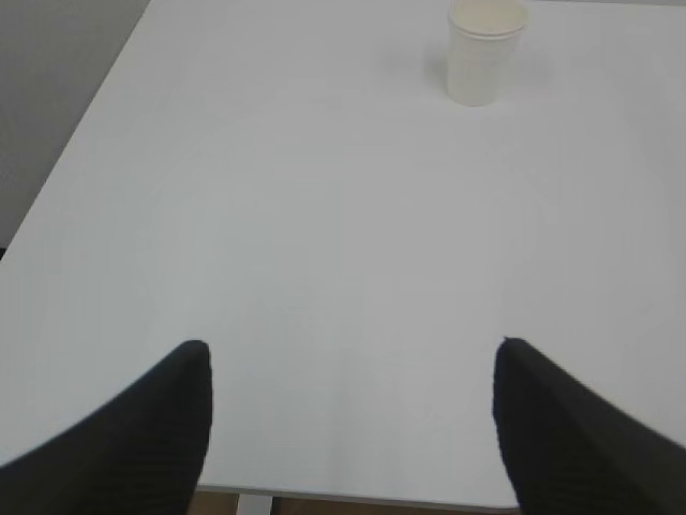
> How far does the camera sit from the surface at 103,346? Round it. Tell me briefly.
About 38 centimetres.
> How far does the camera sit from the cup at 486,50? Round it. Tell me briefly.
About 49 centimetres.
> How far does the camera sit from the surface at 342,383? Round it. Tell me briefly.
About 36 centimetres.
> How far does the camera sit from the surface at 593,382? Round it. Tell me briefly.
About 36 centimetres.
